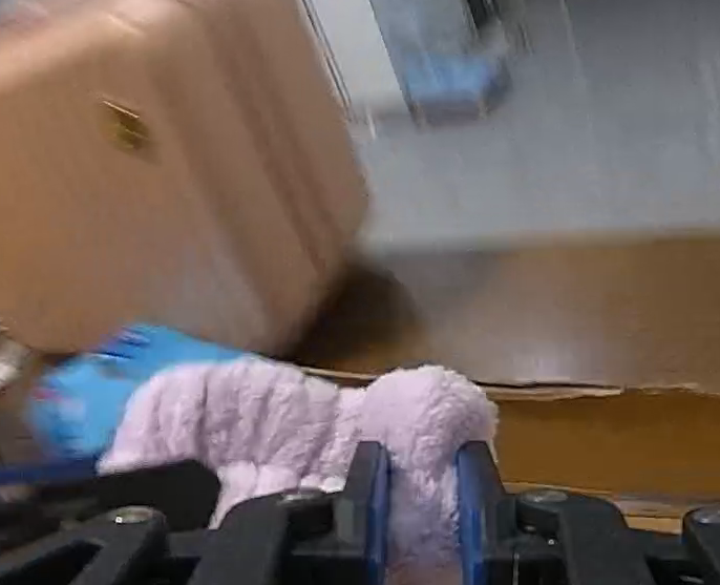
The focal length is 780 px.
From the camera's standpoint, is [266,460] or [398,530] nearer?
[398,530]

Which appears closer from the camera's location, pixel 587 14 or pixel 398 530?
pixel 398 530

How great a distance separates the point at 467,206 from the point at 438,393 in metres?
2.083

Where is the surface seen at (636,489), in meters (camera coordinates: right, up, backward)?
(0.112, -0.082, -0.299)

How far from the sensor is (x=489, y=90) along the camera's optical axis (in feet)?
8.888

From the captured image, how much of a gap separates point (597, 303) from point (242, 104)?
0.228 meters

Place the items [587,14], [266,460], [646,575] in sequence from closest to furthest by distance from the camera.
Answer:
[646,575], [266,460], [587,14]

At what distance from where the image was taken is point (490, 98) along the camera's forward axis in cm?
277.5

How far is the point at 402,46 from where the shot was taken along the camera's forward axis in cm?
282.8

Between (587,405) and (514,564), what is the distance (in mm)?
200

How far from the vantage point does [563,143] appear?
2322 mm

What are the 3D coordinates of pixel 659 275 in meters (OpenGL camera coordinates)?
(0.173, 0.009, -0.429)

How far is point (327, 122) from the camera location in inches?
19.36

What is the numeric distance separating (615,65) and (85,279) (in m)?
2.582

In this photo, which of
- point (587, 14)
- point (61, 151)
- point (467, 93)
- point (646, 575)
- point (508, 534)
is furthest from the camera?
point (587, 14)

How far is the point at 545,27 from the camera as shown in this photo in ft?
10.796

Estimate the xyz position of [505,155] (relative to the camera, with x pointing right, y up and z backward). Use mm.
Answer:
(447, 422, -2367)

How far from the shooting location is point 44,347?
578mm

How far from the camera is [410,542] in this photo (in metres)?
0.135

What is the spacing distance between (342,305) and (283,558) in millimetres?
433

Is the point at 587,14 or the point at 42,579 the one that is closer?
the point at 42,579

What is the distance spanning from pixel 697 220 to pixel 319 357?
1.538 m

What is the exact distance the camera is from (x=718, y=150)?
6.469 feet
